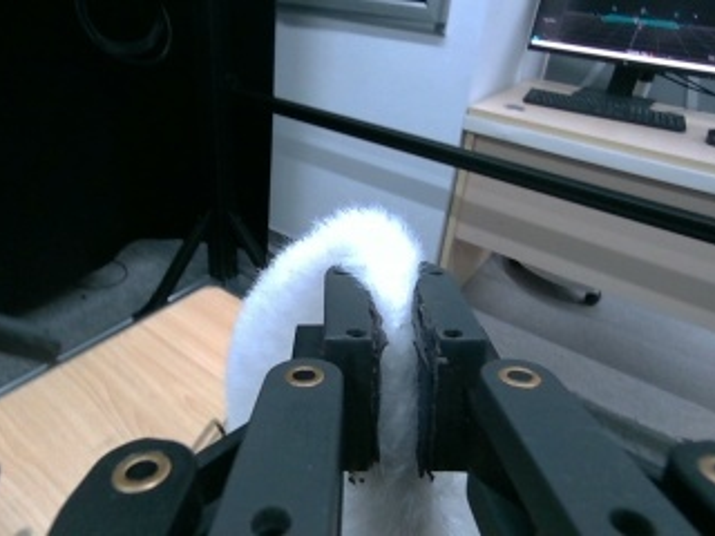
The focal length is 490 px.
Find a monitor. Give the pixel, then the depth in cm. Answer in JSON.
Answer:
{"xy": [653, 27], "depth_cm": 133.6}

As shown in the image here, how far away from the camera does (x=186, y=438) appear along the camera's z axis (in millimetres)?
534

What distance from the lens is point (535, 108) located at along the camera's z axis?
1.38 meters

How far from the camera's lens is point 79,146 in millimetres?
1389

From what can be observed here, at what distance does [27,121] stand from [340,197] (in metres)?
0.95

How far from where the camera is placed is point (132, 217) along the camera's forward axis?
1.67 metres

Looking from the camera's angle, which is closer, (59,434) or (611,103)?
(59,434)

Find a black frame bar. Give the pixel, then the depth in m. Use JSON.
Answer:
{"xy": [541, 177], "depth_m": 1.009}

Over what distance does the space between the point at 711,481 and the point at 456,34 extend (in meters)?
1.37

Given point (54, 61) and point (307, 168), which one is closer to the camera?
point (54, 61)

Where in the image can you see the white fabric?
(318, 291)

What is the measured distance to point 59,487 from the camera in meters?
0.47

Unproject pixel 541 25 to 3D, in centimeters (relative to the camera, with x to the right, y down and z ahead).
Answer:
(55.7, -73.4, 147.7)

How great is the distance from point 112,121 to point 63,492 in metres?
1.25

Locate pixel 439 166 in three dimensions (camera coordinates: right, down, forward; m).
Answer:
(0.242, -0.303, 1.456)

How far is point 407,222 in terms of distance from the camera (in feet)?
5.29

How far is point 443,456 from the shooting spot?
0.08 meters

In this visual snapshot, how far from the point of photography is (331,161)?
1.67 m

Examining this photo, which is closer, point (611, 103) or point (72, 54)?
point (72, 54)

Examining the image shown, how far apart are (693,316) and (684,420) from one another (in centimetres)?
35.1
